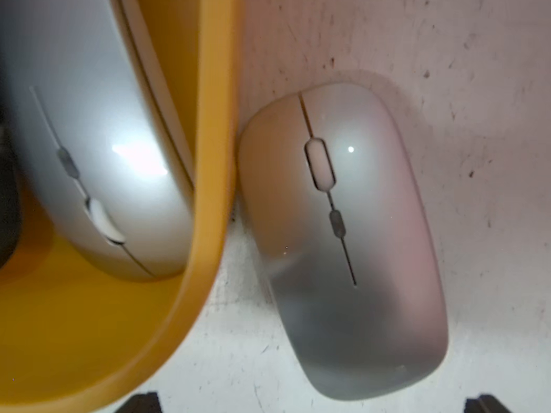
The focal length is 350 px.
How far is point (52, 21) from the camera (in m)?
0.093
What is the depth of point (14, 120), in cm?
10.3
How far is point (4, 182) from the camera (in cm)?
10.7
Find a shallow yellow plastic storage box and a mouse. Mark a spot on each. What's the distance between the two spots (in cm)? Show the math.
Shallow yellow plastic storage box: at (32, 346), depth ≈ 9.7 cm
Mouse: at (330, 195), depth ≈ 11.2 cm
Gap across the image ≈ 9.1 cm
Depth gap = 11.2 − 9.7 = 1.5 cm
Distance = √(gap across the image² + depth gap²) = √(9.1² + 1.5²) = 9.2 cm
